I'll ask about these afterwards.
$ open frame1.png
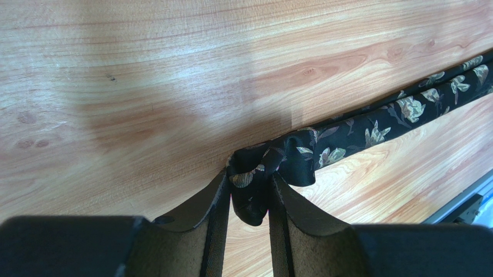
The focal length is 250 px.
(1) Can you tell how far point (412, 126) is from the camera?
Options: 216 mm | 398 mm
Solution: 216 mm
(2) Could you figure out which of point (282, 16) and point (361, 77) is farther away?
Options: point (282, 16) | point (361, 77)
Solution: point (361, 77)
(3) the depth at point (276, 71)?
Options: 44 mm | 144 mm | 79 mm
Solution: 144 mm
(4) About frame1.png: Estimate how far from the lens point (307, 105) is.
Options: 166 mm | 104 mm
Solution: 166 mm
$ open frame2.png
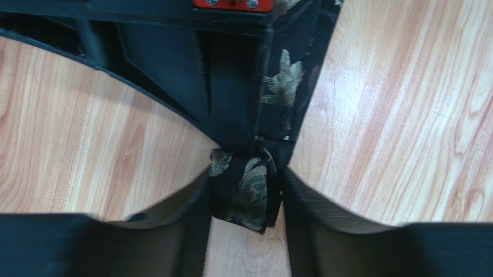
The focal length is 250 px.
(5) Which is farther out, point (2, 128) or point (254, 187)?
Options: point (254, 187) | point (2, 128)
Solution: point (2, 128)
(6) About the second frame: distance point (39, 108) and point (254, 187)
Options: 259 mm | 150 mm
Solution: 150 mm
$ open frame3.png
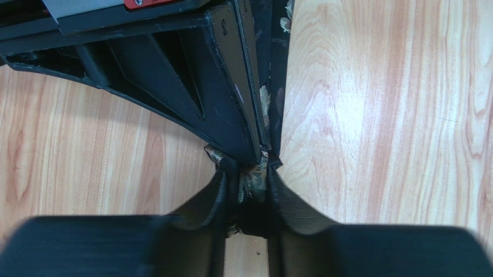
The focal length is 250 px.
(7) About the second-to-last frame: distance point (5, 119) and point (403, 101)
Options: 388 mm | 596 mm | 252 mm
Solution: 252 mm
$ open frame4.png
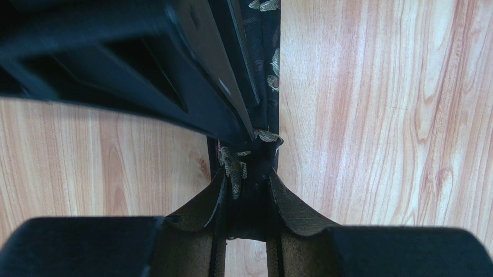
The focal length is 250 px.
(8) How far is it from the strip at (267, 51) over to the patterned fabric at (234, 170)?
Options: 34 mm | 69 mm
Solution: 69 mm
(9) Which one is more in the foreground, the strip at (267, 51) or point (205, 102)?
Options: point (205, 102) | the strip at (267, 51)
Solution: point (205, 102)
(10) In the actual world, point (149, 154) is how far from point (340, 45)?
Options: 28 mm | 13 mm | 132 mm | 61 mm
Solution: 132 mm
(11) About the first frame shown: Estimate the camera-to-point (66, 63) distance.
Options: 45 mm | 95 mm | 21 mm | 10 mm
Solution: 95 mm
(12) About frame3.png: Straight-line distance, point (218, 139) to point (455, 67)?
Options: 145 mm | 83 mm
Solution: 145 mm
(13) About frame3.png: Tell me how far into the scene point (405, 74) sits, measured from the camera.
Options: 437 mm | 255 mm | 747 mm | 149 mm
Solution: 149 mm
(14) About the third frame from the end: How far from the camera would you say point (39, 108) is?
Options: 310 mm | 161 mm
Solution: 161 mm
